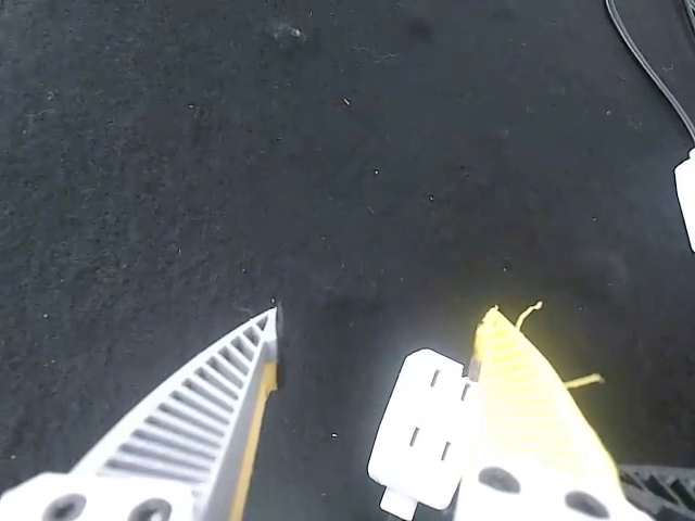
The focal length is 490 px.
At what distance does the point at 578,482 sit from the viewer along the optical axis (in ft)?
0.226

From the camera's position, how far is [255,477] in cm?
17.2

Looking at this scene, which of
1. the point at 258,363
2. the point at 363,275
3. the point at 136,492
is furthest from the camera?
the point at 363,275

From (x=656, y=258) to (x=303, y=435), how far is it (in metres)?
0.181

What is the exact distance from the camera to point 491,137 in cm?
24.3

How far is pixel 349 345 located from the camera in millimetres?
194

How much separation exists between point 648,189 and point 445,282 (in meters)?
0.122

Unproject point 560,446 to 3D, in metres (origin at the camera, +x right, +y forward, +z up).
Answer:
(0.034, 0.075, -0.029)

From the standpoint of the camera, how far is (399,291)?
20.6 cm

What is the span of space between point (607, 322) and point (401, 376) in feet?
0.332

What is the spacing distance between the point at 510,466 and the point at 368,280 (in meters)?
0.137

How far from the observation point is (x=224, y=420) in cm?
9.2

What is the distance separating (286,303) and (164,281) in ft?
0.156

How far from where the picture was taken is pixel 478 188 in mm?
231

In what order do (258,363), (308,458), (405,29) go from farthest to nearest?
(405,29) → (308,458) → (258,363)

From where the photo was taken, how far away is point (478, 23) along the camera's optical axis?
271 millimetres

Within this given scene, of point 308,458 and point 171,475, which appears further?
point 308,458

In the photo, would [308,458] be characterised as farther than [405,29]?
No

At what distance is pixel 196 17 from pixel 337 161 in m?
0.102

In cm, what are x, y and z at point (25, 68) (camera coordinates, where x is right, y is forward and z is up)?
(-13.6, 21.7, 8.1)

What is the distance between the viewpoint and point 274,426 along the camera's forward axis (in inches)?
7.05

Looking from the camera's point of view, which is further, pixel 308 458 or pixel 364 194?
pixel 364 194

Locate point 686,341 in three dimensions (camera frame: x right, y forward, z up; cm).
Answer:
(15.5, 21.7, -3.9)
